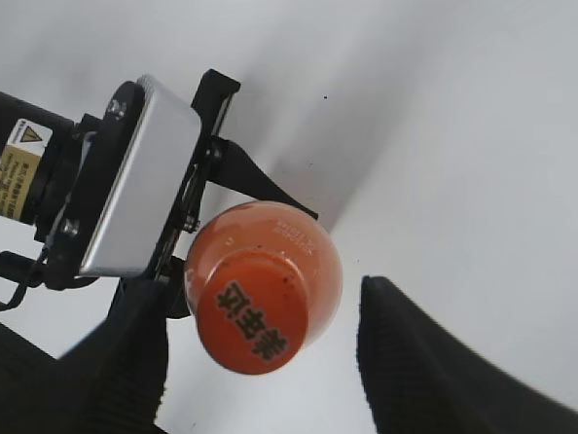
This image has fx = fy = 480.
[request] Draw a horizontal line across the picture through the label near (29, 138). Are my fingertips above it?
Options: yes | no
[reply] no
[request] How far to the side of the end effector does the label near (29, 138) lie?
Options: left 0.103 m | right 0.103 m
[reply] left 0.103 m
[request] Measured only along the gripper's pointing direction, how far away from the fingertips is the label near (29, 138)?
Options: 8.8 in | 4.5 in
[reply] 4.5 in
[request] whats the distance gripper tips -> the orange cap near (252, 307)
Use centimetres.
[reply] 0.5 cm
